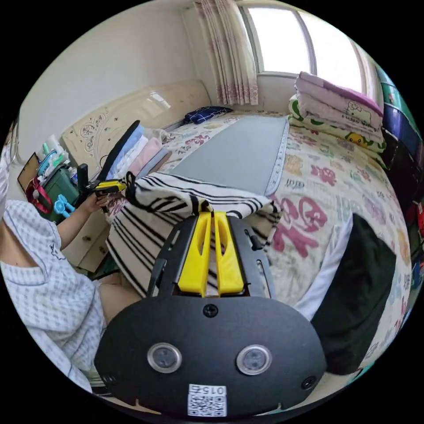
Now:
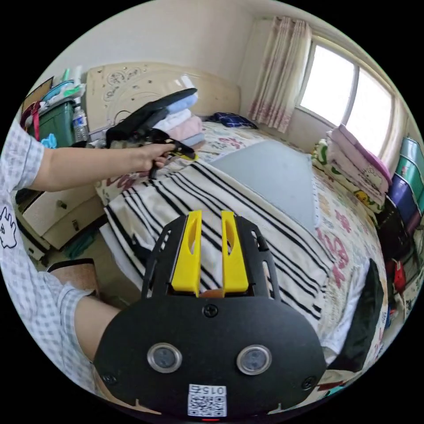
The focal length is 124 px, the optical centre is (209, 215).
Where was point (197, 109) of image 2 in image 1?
[169, 119]
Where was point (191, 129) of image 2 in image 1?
[151, 150]
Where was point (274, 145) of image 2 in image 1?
[244, 122]
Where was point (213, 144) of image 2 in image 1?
[179, 150]
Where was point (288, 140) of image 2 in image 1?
[265, 110]
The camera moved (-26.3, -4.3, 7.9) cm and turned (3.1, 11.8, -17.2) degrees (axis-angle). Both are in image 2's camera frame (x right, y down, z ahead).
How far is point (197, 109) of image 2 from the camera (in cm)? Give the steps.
Match in image 1: (169, 119)
Lens distortion: too large to triangulate
Depth ≈ 118.6 cm
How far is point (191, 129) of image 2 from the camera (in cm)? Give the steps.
Match in image 1: (151, 150)
Lens distortion: too large to triangulate
Depth ≈ 51.6 cm
